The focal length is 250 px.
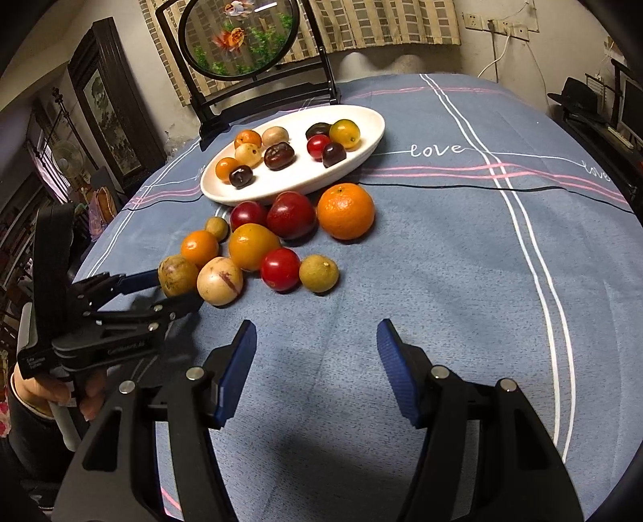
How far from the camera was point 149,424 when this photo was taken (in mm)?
54

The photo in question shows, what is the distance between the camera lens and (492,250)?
15.0 cm

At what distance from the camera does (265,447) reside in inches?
4.35

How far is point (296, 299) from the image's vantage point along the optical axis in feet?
0.57

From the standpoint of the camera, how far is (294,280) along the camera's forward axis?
0.17 m

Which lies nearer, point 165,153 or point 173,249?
point 173,249

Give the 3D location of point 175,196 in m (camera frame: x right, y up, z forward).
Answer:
(-0.252, 0.116, 0.372)

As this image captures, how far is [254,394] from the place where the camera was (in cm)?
13.5

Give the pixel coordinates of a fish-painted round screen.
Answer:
[237,36]

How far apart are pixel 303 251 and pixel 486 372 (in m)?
0.16

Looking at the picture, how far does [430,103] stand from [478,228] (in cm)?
30.5

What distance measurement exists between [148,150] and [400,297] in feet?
5.76

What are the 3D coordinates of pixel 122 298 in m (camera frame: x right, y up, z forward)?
(-0.250, -0.047, 0.241)

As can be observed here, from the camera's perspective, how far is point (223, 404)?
0.214 feet

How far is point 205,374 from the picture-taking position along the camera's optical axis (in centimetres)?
7.2

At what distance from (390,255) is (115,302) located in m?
0.33

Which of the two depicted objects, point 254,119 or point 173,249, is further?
point 254,119

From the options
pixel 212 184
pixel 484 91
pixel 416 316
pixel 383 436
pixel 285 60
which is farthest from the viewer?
pixel 285 60
